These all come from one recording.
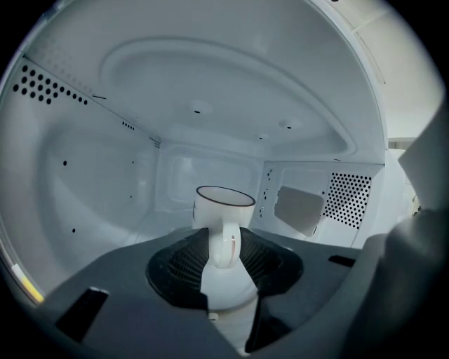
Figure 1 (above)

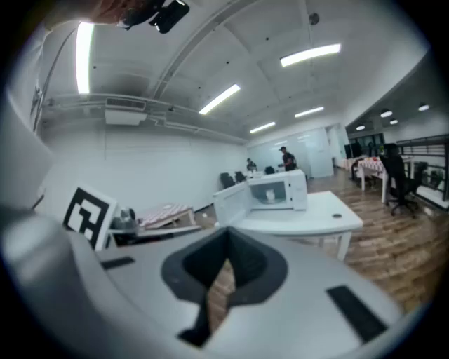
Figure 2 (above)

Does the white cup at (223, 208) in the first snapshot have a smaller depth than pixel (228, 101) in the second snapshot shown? Yes
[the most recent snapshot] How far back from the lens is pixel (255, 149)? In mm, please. 6147
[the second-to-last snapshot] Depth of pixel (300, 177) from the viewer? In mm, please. 176
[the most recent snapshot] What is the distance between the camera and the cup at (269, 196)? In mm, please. 836
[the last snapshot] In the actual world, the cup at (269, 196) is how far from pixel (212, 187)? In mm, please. 3335
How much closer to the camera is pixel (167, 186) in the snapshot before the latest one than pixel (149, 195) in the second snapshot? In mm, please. 2160
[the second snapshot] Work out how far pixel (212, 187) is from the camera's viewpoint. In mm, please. 4037
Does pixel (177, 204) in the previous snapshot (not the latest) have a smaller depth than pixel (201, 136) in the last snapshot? Yes
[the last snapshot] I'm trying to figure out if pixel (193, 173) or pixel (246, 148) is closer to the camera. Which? pixel (193, 173)
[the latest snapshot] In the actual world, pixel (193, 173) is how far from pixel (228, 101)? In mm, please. 3034
